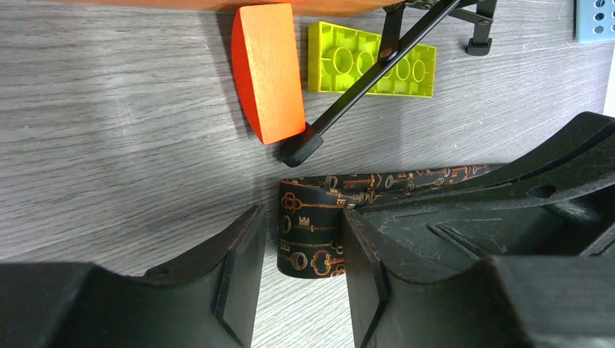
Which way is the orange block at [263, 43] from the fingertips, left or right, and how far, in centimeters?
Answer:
1.4 centimeters left
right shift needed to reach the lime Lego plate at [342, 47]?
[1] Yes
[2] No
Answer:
[1]
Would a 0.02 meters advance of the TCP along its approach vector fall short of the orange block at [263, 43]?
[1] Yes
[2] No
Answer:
[1]
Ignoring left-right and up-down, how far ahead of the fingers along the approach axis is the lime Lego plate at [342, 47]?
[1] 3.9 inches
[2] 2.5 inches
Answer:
[2]
